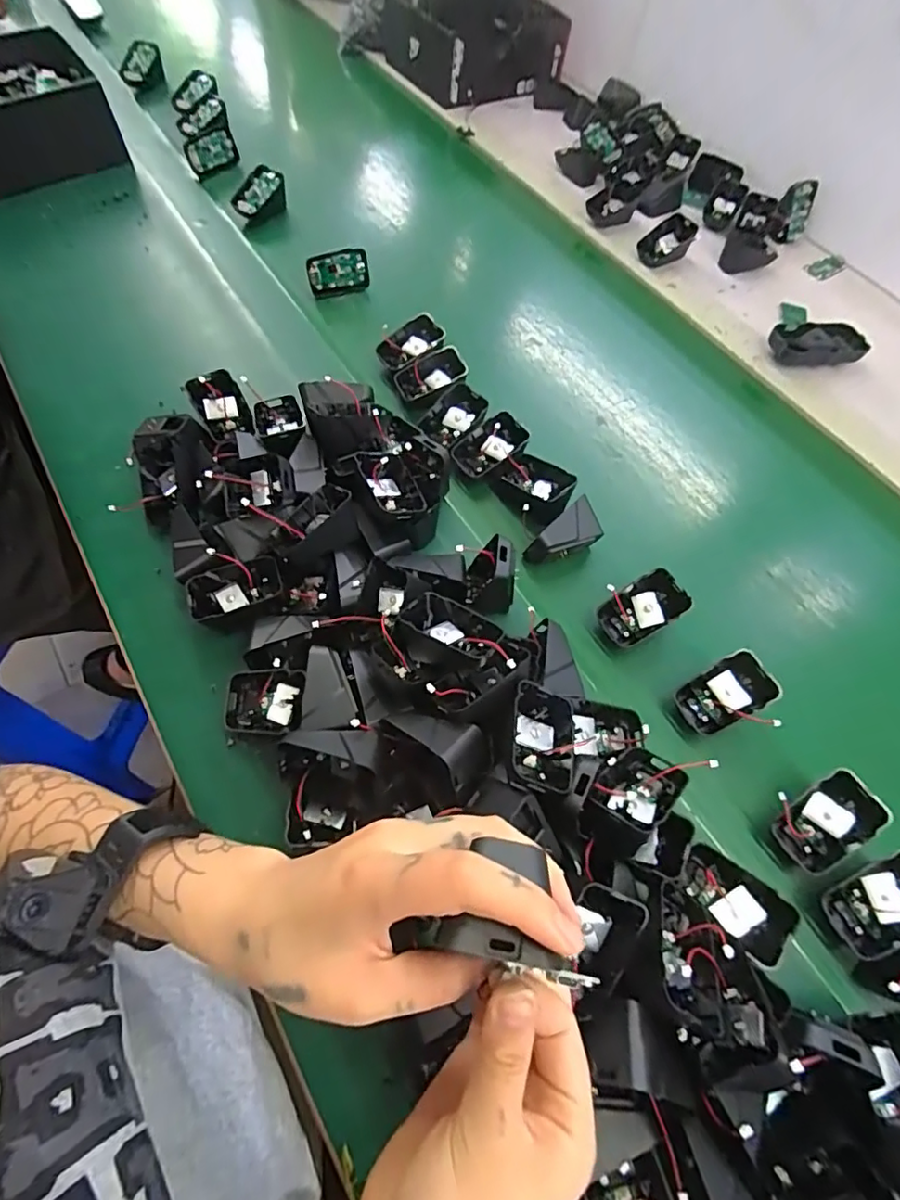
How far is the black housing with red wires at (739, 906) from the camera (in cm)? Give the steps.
Opposite edges: (686, 858), (786, 943)
Physical size ≈ 8.3 cm
Apparent size = sqrt((786 - 686)^2 + (943 - 858)^2) = 131 px
Focal length ≈ 560 px
Distance = focal length * physical size / apparent size = 560 * 8.3 / 131 = 35.5 cm
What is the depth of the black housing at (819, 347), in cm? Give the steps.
Opposite edges: (768, 344), (870, 344)
Physical size ≈ 11.7 cm
Apparent size = 870 - 768 = 102 px
Distance = focal length * physical size / apparent size = 560 * 11.7 / 102 = 64.2 cm
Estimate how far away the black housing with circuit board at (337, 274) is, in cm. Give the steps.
Opposite edges: (307, 279), (368, 267)
Physical size ≈ 7.2 cm
Apparent size = sqrt((368 - 307)^2 + (279 - 267)^2) = 62 px
Distance = focal length * physical size / apparent size = 560 * 7.2 / 62 = 65.0 cm
